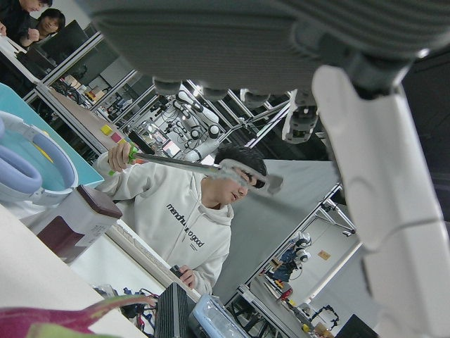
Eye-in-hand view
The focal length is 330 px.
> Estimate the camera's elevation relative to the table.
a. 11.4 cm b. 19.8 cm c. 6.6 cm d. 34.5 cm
b. 19.8 cm
